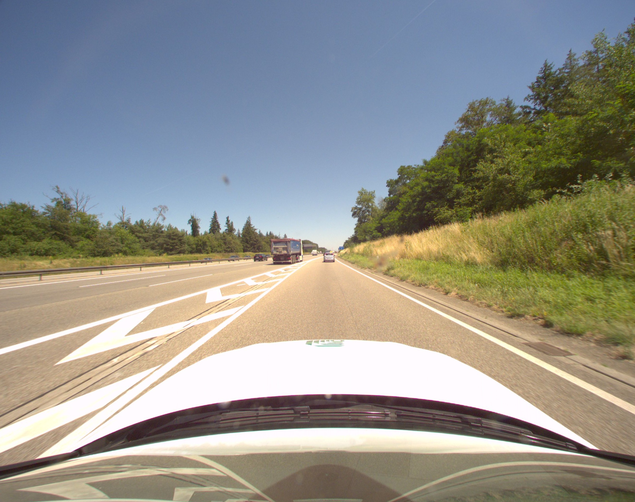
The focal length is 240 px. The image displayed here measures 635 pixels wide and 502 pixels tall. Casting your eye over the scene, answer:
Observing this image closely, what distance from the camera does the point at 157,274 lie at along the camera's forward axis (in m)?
18.1

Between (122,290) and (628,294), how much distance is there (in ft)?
50.5

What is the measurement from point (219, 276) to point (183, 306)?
330 inches

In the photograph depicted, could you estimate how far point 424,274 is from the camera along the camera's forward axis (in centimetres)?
1118

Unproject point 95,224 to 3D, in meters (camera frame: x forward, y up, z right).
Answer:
(72.76, 7.52, -69.45)

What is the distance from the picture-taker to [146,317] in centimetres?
567

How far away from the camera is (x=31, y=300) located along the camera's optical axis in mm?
8261

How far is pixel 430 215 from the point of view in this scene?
2905 centimetres

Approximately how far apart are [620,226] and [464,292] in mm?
3586

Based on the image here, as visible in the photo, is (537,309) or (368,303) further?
(368,303)

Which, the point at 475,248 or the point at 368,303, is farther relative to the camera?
the point at 475,248

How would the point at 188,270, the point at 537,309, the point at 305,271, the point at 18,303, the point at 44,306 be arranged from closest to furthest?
1. the point at 537,309
2. the point at 44,306
3. the point at 18,303
4. the point at 305,271
5. the point at 188,270

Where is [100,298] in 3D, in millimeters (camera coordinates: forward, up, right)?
(8248, -1688, -7690)

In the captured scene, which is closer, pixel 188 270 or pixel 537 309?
pixel 537 309

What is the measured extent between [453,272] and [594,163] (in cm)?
730

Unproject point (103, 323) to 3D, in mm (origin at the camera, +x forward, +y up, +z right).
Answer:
(5284, -1622, -4848)

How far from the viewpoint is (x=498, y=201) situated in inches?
708

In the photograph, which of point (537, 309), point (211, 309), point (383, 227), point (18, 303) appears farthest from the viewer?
point (383, 227)

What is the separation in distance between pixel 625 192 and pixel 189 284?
1575cm

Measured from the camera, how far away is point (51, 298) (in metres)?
8.56

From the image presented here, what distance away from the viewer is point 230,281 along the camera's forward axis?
12342 mm

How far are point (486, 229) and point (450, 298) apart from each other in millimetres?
6281

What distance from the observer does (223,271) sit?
19.1m
